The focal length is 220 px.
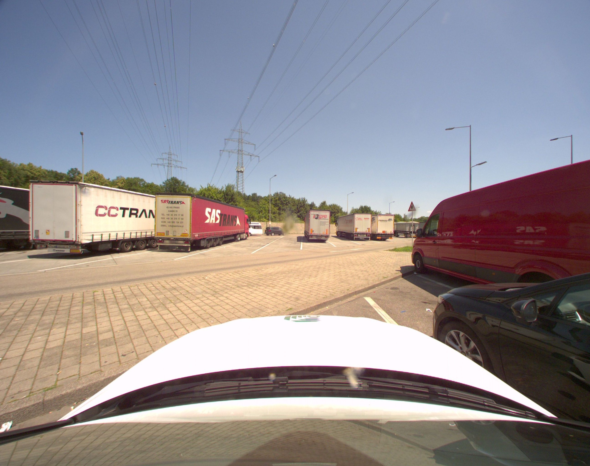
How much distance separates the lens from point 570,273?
149cm

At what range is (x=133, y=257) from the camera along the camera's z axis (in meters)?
12.8

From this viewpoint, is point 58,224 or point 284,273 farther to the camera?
point 58,224

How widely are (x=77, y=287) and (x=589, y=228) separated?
10615mm

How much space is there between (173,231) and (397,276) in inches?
562

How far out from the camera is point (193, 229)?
15377 millimetres

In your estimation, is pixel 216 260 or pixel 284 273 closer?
pixel 284 273

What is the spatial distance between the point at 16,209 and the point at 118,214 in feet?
21.1

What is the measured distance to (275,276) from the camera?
6.71 m

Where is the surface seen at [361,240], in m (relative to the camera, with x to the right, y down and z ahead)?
(9.26, 1.31, 32.72)

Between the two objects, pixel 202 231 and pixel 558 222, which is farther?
pixel 202 231

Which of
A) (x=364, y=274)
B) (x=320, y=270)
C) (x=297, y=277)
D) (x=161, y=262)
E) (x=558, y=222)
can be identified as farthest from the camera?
(x=161, y=262)

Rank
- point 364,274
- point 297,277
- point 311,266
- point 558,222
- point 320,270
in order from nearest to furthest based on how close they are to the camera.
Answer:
point 558,222, point 297,277, point 364,274, point 320,270, point 311,266

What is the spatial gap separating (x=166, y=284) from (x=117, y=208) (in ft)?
37.6

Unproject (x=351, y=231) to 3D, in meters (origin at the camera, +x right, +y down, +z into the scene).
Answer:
(7.86, -0.05, 32.99)

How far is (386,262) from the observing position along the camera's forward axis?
33.0ft

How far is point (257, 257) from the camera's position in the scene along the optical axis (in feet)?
42.1

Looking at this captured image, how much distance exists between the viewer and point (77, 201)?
449 inches

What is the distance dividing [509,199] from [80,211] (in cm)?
1714

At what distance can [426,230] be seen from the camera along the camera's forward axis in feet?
25.7

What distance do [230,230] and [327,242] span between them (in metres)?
11.6

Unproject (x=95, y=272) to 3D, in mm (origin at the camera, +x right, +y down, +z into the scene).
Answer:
(-7913, 1550, 8567)

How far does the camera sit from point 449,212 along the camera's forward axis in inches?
248
